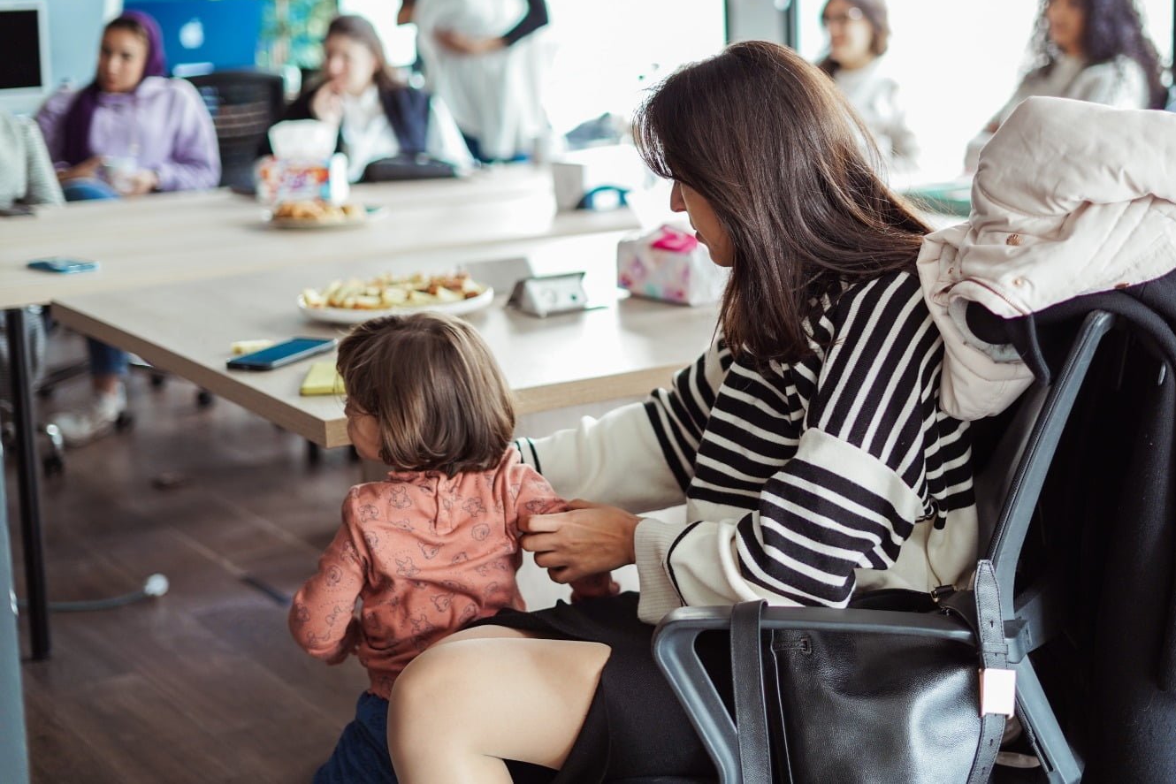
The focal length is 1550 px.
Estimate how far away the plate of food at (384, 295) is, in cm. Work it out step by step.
Opposite edges: (298, 305), (492, 290)
Real size ≈ 29.0 cm
Apparent size = √((492 − 298)² + (305 − 290)²) = 195 px
Distance = focal length × real size / apparent size = 1550 × 29.0 / 195 = 230.5 cm
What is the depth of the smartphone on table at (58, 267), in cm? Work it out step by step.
Opposite edges: (26, 265), (98, 266)
Real size ≈ 13.0 cm
Apparent size = √((98 − 26)² + (266 − 265)²) = 72 px
Distance = focal length × real size / apparent size = 1550 × 13.0 / 72 = 279.9 cm
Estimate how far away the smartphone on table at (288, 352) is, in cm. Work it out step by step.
Opposite edges: (233, 370), (328, 338)
Real size ≈ 13.4 cm
Apparent size = √((328 − 233)² + (370 − 338)²) = 100 px
Distance = focal length × real size / apparent size = 1550 × 13.4 / 100 = 207.7 cm
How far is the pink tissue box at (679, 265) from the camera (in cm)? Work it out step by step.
Opposite edges: (617, 273), (728, 274)
Real size ≈ 17.5 cm
Apparent size = √((728 − 617)² + (274 − 273)²) = 111 px
Distance = focal length × real size / apparent size = 1550 × 17.5 / 111 = 244.4 cm
